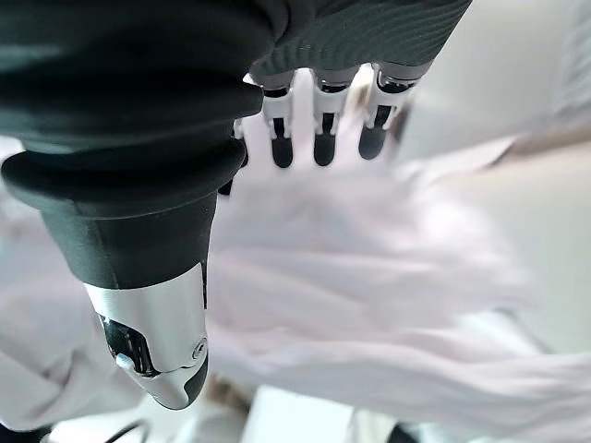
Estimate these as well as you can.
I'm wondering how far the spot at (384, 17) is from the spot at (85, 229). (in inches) About 3.3 in
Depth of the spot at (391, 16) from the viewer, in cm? About 7.2 cm
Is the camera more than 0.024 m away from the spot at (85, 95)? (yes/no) Yes
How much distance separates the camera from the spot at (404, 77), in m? About 0.117 m
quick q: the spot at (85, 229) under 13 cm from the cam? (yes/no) Yes
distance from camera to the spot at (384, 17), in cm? About 7.3 cm
